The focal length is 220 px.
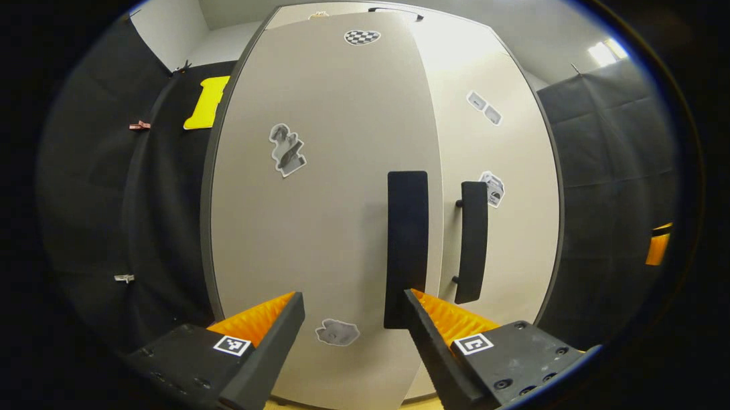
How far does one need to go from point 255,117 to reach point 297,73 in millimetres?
83

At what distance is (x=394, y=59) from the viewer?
197 mm

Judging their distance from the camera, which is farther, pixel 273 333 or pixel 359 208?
pixel 359 208

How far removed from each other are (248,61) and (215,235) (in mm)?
293

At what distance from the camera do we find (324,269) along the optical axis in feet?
0.631

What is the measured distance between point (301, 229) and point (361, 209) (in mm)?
62

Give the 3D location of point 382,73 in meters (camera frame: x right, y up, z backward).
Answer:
(0.022, 0.166, -0.198)

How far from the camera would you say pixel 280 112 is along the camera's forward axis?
8.12 inches

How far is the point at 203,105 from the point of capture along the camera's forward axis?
26.19 inches

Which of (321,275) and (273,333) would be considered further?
(321,275)

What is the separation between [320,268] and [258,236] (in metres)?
0.075

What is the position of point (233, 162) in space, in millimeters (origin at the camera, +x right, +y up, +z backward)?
(-150, 53, -207)

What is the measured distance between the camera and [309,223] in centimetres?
19.6

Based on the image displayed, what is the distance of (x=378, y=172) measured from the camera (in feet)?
0.631

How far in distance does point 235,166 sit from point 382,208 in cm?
17.1

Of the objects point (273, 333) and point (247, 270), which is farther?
point (247, 270)

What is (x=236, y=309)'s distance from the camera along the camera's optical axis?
196mm

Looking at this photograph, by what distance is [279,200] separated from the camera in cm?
20.0

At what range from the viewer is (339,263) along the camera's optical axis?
19.1 centimetres

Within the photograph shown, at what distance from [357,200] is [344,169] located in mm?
35

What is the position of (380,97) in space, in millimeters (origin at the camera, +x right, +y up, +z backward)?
(18, 127, -196)
